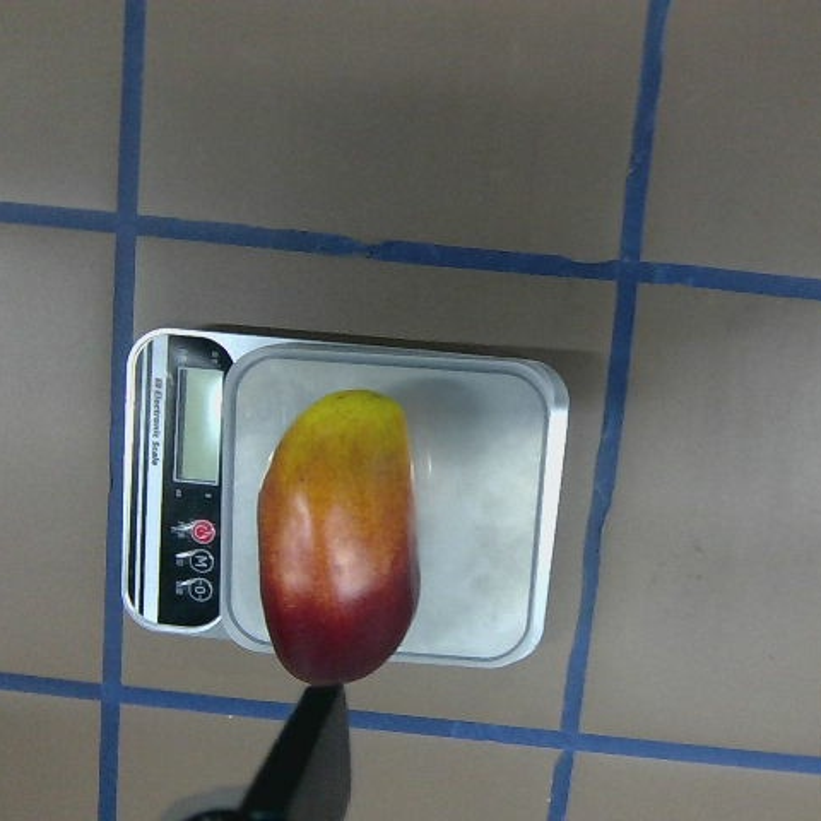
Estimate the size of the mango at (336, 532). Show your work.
Real span ~ 11.3 cm
Endpoints: (327, 395), (346, 682)
Span in pixels = sqrt((346 - 327)**2 + (682 - 395)**2) = 288 px
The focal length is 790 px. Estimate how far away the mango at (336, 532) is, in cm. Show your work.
Depth = focal length * real span / span in pixels = 790 * 11.3 / 288 = 31.0 cm
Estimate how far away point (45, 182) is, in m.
0.38
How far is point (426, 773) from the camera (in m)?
0.41
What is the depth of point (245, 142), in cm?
37.3
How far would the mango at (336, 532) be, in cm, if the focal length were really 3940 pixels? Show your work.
Depth = focal length * real span / span in pixels = 3940 * 11.3 / 288 = 154.6 cm
